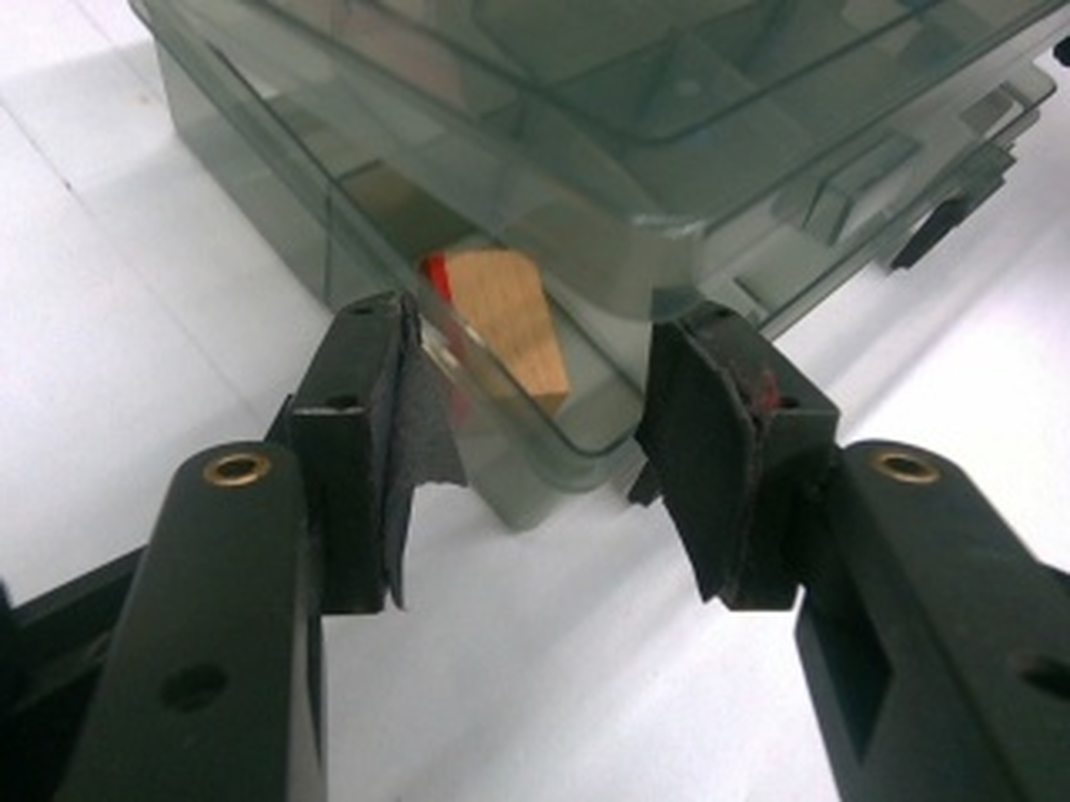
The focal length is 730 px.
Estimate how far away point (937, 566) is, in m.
0.061
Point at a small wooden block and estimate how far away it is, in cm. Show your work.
Position in the image: (486, 282)
Endpoints: (464, 251), (567, 374)
Span in the image = sqrt((567 - 464)^2 + (374 - 251)^2) = 160 px
Real span: about 3.4 cm
Distance from the camera = focal length * real span / span in the image = 730 * 3.4 / 160 = 15.5 cm
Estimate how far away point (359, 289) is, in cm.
13.5
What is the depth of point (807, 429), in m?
0.077
